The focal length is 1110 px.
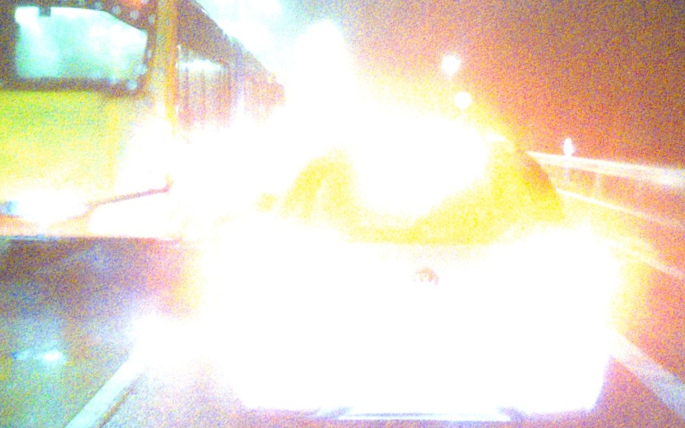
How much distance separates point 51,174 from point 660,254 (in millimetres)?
7561

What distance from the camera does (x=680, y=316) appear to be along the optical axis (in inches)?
369

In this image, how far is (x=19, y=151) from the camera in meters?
10.8

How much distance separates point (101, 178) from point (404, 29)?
663cm

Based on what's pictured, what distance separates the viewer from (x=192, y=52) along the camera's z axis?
11.9 meters

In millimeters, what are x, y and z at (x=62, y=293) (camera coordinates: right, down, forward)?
(-2554, 682, 10333)

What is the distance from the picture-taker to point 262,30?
8.62 metres

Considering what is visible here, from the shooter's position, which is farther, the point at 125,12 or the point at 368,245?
the point at 125,12

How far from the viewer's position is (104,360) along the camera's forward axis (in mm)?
10842

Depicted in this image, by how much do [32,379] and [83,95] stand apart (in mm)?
2624

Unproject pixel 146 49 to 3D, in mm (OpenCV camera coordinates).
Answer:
(-1898, -1516, 10754)

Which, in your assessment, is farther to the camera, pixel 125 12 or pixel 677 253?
pixel 677 253

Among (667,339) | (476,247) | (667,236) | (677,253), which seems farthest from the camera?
(667,236)

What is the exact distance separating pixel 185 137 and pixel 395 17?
6.50 metres

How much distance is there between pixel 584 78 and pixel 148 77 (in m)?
44.7

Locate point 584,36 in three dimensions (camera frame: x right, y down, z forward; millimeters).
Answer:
(9923, -6906, 44929)

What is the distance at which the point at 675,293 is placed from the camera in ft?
34.7

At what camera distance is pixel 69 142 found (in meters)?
10.8

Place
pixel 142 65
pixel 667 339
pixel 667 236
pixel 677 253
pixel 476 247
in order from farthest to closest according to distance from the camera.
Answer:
pixel 667 236
pixel 677 253
pixel 142 65
pixel 667 339
pixel 476 247

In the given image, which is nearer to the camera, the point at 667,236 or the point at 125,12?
the point at 125,12

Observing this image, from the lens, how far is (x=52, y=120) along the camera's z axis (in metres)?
10.8

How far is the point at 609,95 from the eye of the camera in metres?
46.9

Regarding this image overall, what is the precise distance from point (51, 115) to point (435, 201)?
6804 mm
